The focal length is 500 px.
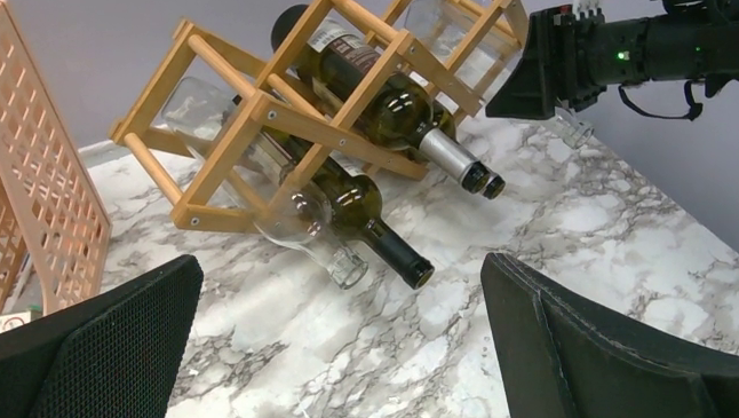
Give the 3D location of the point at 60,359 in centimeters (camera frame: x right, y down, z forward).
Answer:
(-5.0, 2.4, 8.0)

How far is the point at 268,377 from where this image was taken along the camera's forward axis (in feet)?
1.556

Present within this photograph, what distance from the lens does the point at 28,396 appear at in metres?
0.072

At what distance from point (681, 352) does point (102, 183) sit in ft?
2.093

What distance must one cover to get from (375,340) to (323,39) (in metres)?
0.316

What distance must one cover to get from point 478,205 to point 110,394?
0.578 meters

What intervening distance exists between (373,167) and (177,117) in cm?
20.8

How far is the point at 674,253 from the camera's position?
2.065 feet

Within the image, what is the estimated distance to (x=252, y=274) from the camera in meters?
0.541

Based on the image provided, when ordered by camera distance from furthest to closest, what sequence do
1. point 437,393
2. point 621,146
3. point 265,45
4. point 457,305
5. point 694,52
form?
point 621,146 > point 265,45 > point 457,305 > point 437,393 > point 694,52

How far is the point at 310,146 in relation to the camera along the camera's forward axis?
0.475 metres

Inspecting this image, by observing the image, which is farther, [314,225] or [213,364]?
[213,364]

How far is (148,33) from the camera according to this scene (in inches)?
22.30

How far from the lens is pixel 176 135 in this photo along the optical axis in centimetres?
48.4

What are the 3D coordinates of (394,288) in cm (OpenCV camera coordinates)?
(2.7, 8.7, 55.1)

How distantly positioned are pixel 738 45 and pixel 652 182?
44.2cm

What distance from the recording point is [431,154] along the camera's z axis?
46.7 centimetres

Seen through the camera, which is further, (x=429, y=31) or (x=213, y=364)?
(x=429, y=31)

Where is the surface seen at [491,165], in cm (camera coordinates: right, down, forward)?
(16.8, -6.0, 68.7)

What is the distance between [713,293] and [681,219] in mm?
114

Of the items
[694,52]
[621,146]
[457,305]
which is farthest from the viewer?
[621,146]

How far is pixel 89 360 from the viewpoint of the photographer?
8.9 centimetres

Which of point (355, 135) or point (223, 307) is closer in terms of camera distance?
point (355, 135)
